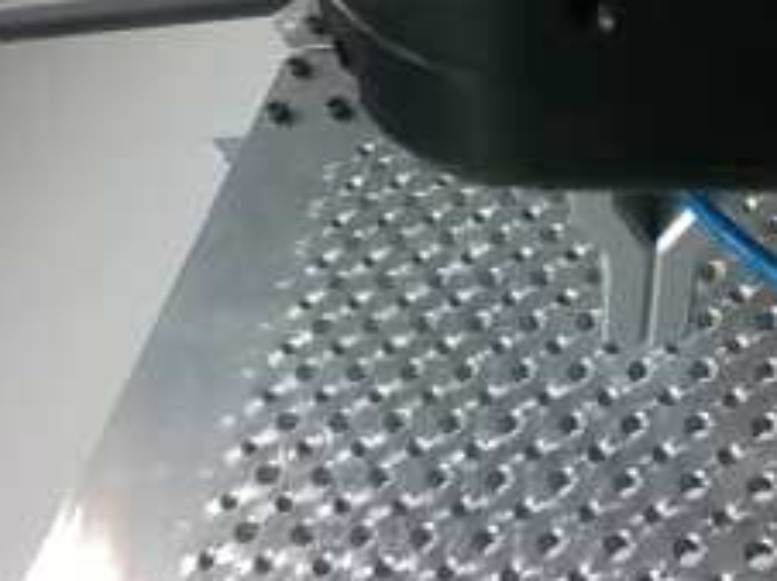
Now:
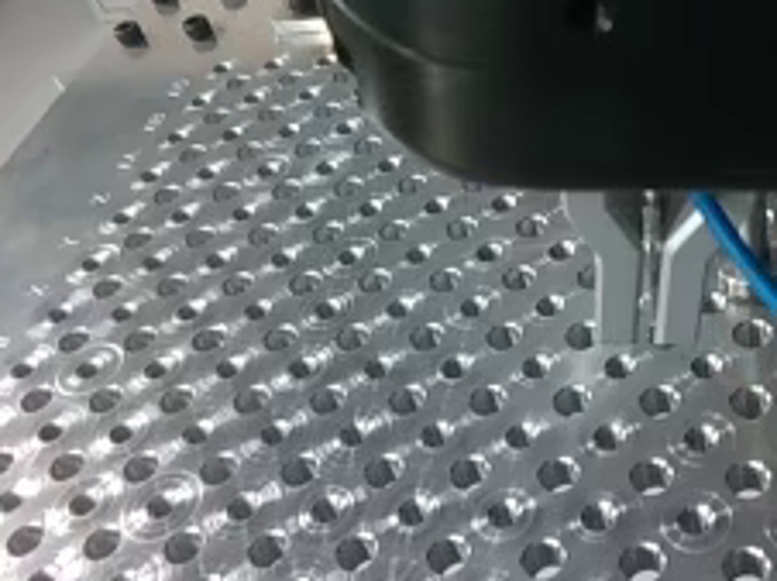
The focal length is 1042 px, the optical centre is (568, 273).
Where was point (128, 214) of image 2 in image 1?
[311, 301]
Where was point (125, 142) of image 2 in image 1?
[294, 228]
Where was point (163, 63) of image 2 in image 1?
[312, 144]
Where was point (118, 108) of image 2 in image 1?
[281, 191]
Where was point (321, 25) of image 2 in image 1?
hidden
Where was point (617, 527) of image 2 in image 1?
out of view
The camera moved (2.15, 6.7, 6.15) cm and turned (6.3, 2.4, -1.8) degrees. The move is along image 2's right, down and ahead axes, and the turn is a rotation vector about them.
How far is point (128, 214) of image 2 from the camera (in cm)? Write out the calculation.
In image 1: (311, 301)
Lens distortion: small
Without the rotation = (311, 301) rotated by (-6.3, -2.4, 1.8) degrees = (259, 408)
Parallax in y = 408 - 214 = 194 px
Pixels from centre = 408 - 273 = 135 px
Depth = (focal length * move down - pixels from centre * move ahead) / parallax = (1042 * 6.7 - 135 * 6.15) / 194 = (6981.4 - 830.25) / 194 = 6151.15 / 194 = 31.7 cm
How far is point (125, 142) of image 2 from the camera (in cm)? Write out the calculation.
In image 1: (294, 228)
Lens distortion: small
Without the rotation = (294, 228) rotated by (-6.3, -2.4, 1.8) degrees = (246, 333)
Parallax in y = 333 - 142 = 191 px
Pixels from centre = 333 - 273 = 60 px
Depth = (focal length * move down - pixels from centre * move ahead) / parallax = (1042 * 6.7 - 60 * 6.15) / 191 = (6981.4 - 369) / 191 = 6612.4 / 191 = 34.6 cm
